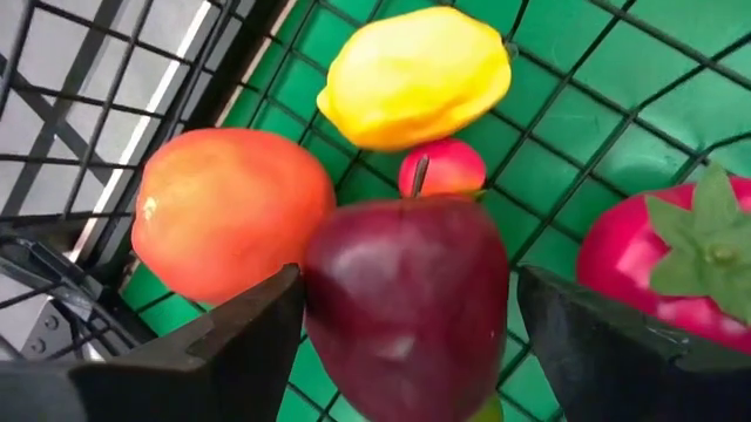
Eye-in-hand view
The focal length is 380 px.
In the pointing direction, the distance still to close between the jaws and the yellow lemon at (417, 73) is 3 cm.
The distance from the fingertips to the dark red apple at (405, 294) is 2 cm.
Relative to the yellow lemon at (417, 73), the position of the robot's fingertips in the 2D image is lower.
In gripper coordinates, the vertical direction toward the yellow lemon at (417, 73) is up.
